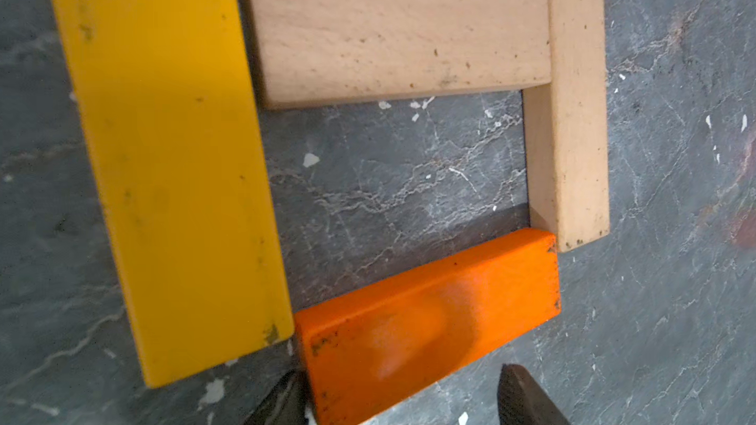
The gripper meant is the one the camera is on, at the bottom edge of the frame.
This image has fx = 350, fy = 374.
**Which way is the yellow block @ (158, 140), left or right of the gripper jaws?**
The yellow block @ (158, 140) is positioned to the gripper's left.

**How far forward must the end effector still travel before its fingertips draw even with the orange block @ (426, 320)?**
Along the gripper's pointing direction, the orange block @ (426, 320) lies ahead of the fingertips by 1.2 centimetres.

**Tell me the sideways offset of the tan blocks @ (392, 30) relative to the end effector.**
The sideways correction needed to align the end effector with the tan blocks @ (392, 30) is 0.3 centimetres to the left.

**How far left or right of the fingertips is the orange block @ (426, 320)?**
The sideways correction needed to align the end effector with the orange block @ (426, 320) is 0.6 centimetres to the right.

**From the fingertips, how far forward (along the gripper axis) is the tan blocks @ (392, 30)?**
To be level with the tan blocks @ (392, 30), the gripper must still advance 3.3 centimetres.

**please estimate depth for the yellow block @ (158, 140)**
The yellow block @ (158, 140) is at a depth of 6.7 centimetres.

